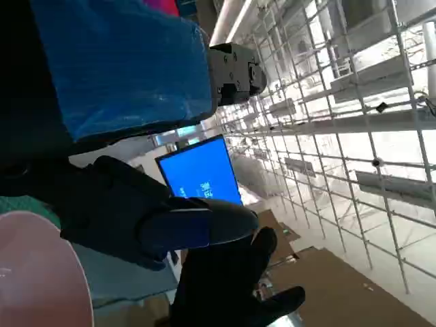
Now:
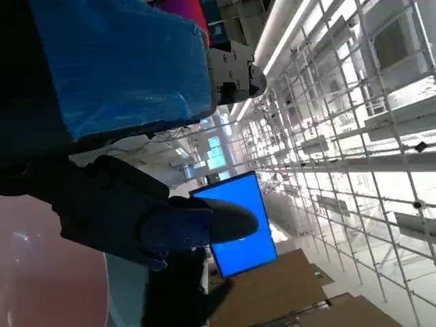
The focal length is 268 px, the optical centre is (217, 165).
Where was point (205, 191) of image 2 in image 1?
[174, 156]
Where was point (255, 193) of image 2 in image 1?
[225, 158]
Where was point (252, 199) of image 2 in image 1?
[221, 163]
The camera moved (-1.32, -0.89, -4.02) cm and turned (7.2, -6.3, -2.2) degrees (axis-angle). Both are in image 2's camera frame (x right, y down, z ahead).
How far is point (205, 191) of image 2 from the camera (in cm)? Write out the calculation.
Same point in image 1: (174, 156)
Lens distortion: small
Without the rotation = (174, 156) rotated by (-7.2, 6.3, 2.2) degrees = (203, 189)
Disparity in x = 203 - 205 = -2 px, too small to triangulate
Depth ~ 117.7 cm
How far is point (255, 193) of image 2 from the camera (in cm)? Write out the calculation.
Same point in image 1: (225, 158)
Lens distortion: small
Without the rotation = (225, 158) rotated by (-7.2, 6.3, 2.2) degrees = (254, 193)
Disparity in x = 254 - 255 = -1 px, too small to triangulate
Depth ~ 123.0 cm
